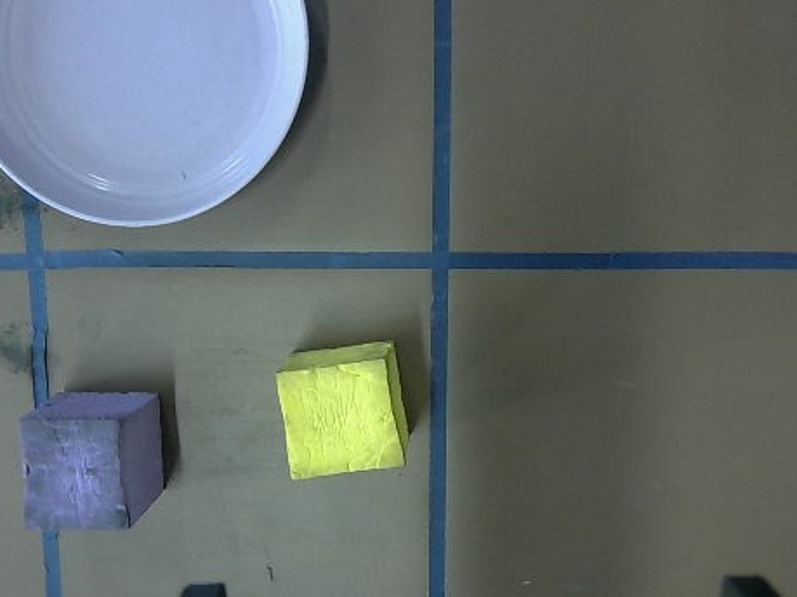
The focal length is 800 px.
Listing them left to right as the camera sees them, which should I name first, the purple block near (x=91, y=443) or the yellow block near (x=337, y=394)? The purple block.
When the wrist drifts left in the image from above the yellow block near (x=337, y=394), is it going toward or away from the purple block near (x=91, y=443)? Toward.
